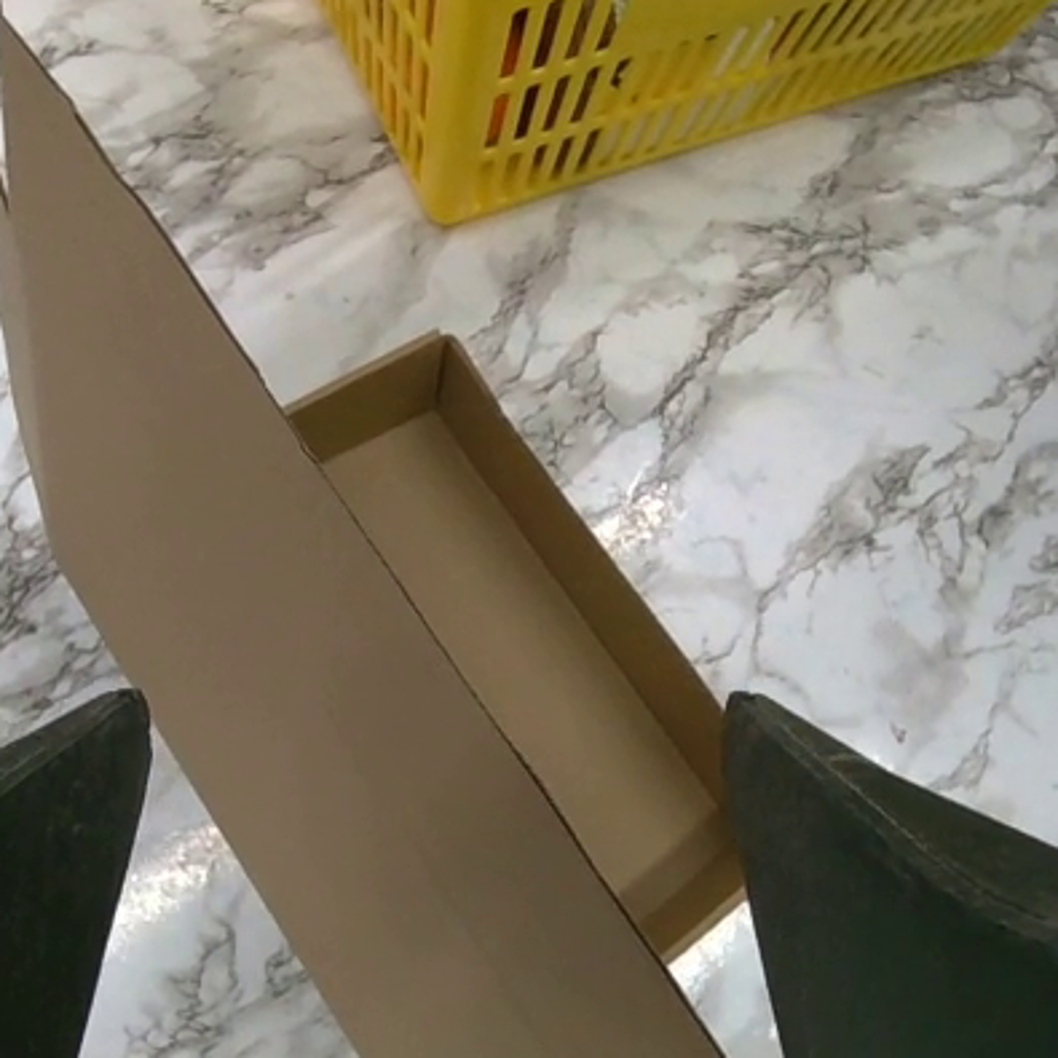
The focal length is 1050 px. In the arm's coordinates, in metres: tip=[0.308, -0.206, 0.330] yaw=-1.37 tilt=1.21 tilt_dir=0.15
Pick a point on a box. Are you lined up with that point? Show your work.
Box: pixel (443, 732)
Where the gripper would land if it went straight down: (398, 778)
Offset right in the image ≈ 0.006 m
Offset up in the image ≈ 0.005 m
Image right, in the arm's axes = (cos(yaw), sin(yaw)) = (cos(-1.37), sin(-1.37)) = (0.199, -0.980)
Image up, in the arm's axes = (-sin(yaw), cos(yaw)) = (0.980, 0.199)
Move = offset right * image right + offset up * image up = 0.006 * (0.199, -0.980) + 0.005 * (0.980, 0.199) = (0.006, -0.005) m
New position = tip + move = (0.308, -0.206) + (0.006, -0.005) = (0.314, -0.211) m
Distance to move = sqrt(0.006^2 + (-0.005)^2) = 0.008 m
Lined up (within 0.02 m)? 0.008 < 0.02, so yes
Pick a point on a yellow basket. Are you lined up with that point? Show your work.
Yellow basket: pixel (531, 62)
Where the gripper would land if it went straight down: (398, 778)
Offset right in the image ≈ 0.054 m
Offset up in the image ≈ 0.302 m
Image right, in the arm's axes = (cos(yaw), sin(yaw)) = (cos(-1.37), sin(-1.37)) = (0.199, -0.980)
Image up, in the arm's axes = (-sin(yaw), cos(yaw)) = (0.980, 0.199)
Move = offset right * image right + offset up * image up = 0.054 * (0.199, -0.980) + 0.302 * (0.980, 0.199) = (0.307, 0.007) m
New position = tip + move = (0.308, -0.206) + (0.307, 0.007) = (0.615, -0.199) m
Distance to move = sqrt(0.307^2 + 0.007^2) = 0.307 m
Lined up (within 0.02 m)? 0.307 >= 0.02, so no
